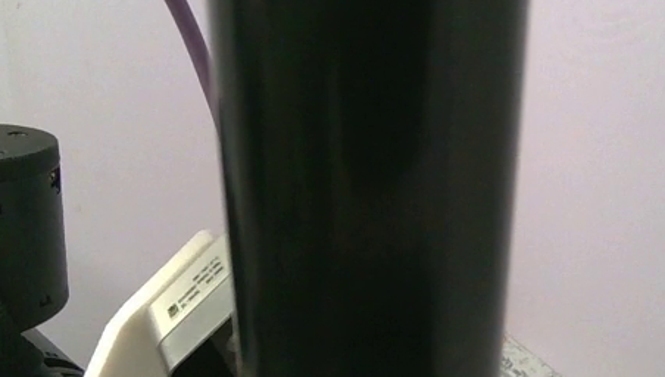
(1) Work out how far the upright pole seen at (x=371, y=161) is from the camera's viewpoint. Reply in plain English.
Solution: The z-distance from the camera to the upright pole seen at (x=371, y=161) is 5.2 centimetres.
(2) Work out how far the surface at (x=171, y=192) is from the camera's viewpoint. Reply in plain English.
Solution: The z-distance from the camera to the surface at (x=171, y=192) is 62.2 centimetres.
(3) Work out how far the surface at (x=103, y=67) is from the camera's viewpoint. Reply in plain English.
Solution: The z-distance from the camera to the surface at (x=103, y=67) is 57.0 centimetres.
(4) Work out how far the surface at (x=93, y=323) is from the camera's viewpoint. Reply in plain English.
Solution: The z-distance from the camera to the surface at (x=93, y=323) is 62.7 centimetres.
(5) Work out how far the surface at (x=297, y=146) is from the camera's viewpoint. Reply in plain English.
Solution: The z-distance from the camera to the surface at (x=297, y=146) is 5.3 centimetres.
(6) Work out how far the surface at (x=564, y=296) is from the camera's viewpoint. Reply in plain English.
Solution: The z-distance from the camera to the surface at (x=564, y=296) is 62.5 centimetres.
